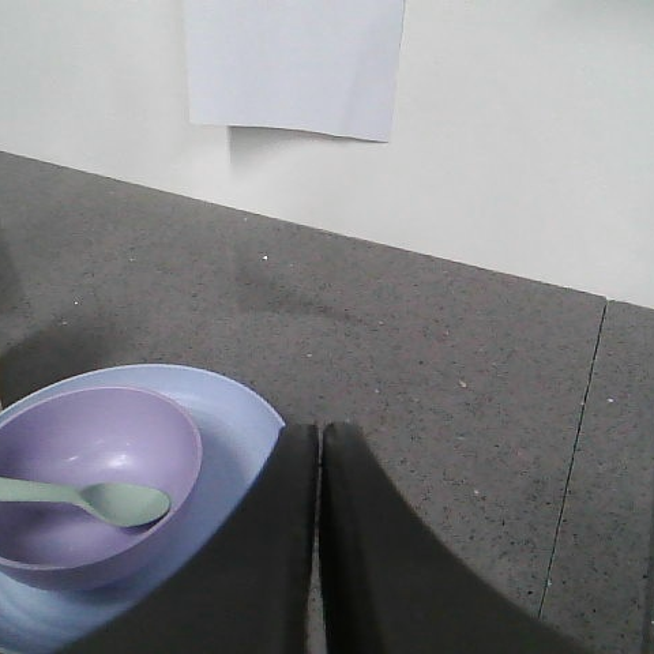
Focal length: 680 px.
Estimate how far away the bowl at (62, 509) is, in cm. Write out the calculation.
Physical size ≈ 12.9 cm
Opposite edges: (27, 583), (120, 387)
Apparent size = √((120 - 27)² + (583 - 387)²) = 217 px
Depth = focal length · physical size / apparent size = 680 · 12.9 / 217 = 40.4 cm
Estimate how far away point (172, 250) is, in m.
0.701
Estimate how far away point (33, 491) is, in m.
0.374
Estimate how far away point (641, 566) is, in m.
0.404
